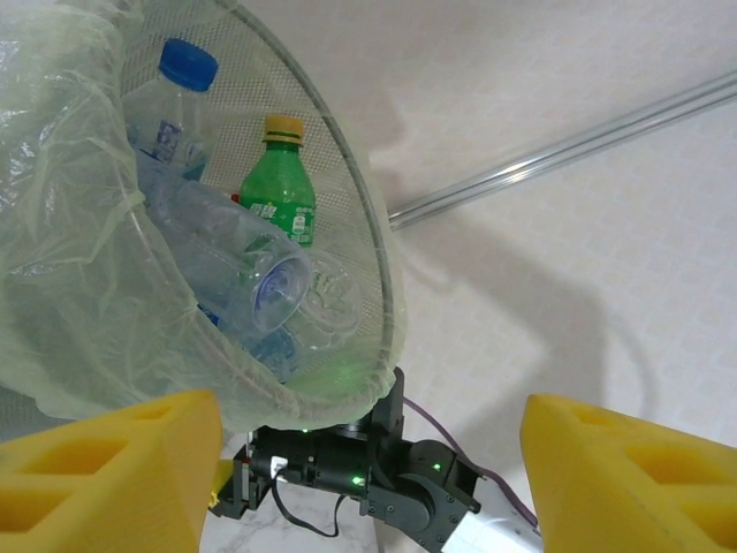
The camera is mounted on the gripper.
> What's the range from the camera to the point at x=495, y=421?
30.9 inches.
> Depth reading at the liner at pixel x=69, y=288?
6.4 inches.
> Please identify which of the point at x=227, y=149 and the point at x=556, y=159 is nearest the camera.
The point at x=227, y=149.
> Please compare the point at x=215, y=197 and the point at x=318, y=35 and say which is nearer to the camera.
The point at x=215, y=197.
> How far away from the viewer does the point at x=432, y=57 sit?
22.6 inches.
